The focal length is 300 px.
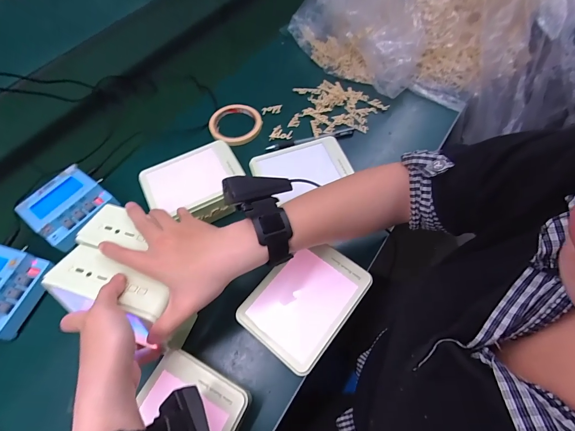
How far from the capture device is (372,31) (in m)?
0.56

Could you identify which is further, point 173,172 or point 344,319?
point 173,172

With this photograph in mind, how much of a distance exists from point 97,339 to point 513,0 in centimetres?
86.4

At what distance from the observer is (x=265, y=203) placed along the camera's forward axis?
1.026 feet

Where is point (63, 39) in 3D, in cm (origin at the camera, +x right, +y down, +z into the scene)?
(-65.7, -51.6, 89.4)

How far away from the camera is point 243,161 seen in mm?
475

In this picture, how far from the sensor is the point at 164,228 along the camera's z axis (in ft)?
1.07

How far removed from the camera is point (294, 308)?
355 millimetres

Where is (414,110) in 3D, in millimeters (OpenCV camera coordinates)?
(241, -199, 578)

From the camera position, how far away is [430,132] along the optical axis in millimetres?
558

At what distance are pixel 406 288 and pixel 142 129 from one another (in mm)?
657

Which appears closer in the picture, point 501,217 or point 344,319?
point 501,217

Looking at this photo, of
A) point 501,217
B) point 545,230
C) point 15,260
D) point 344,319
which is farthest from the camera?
point 15,260

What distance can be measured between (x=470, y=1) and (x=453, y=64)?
16.0cm

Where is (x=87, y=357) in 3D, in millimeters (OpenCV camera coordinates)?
(-160, 114, 243)

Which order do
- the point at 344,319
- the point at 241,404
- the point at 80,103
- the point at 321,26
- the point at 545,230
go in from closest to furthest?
the point at 545,230 < the point at 241,404 < the point at 344,319 < the point at 80,103 < the point at 321,26

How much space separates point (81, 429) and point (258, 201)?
22.3cm

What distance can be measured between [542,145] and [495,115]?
1.475 feet

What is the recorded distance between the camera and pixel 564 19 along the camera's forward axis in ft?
1.80

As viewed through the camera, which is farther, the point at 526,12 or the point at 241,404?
the point at 526,12

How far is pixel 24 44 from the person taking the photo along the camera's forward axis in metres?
0.92

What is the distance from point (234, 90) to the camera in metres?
0.85

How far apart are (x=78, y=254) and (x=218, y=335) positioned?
0.19 meters
